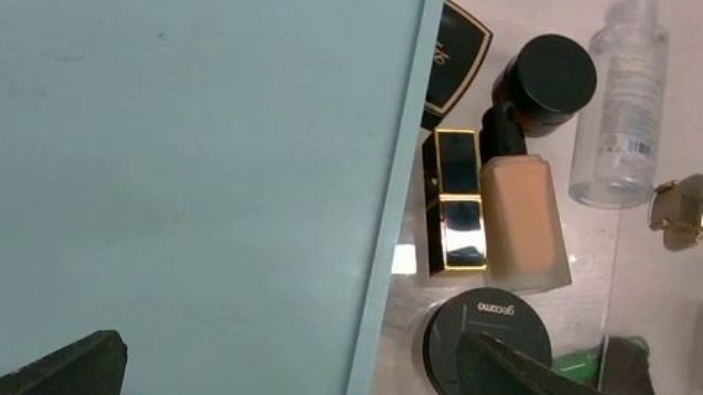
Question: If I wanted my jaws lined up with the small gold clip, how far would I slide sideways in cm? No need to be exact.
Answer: 18 centimetres to the right or so.

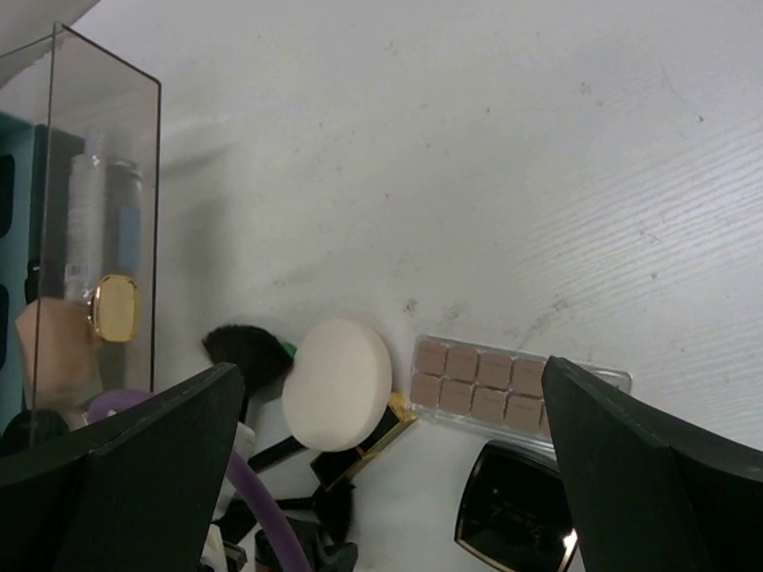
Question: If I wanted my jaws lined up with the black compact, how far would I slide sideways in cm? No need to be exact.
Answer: 6 centimetres to the right or so.

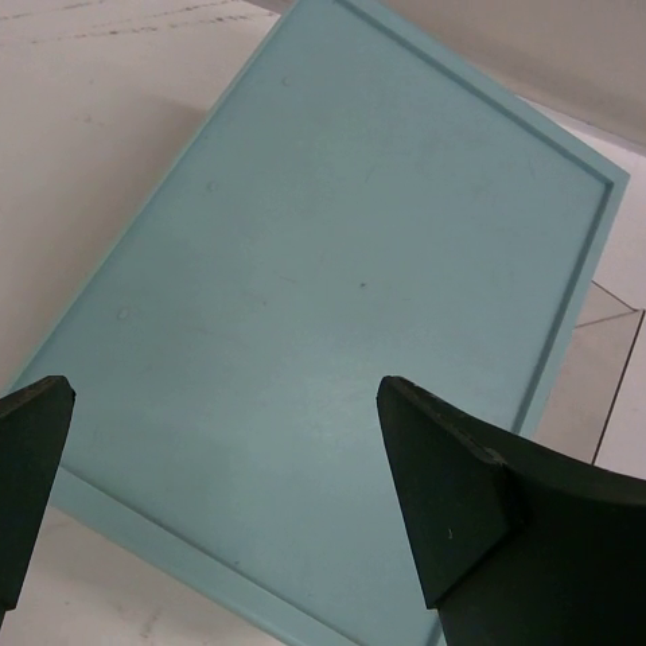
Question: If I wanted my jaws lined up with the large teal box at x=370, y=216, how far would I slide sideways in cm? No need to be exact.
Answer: 7 centimetres to the right or so.

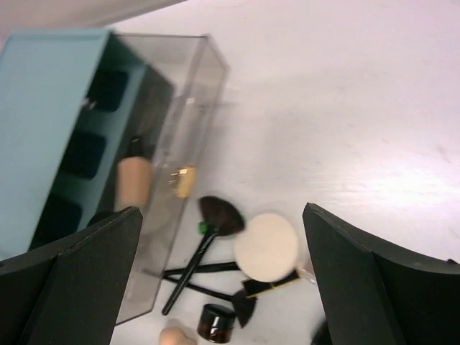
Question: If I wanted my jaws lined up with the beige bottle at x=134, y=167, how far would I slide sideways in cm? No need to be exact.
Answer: 12 centimetres to the left or so.

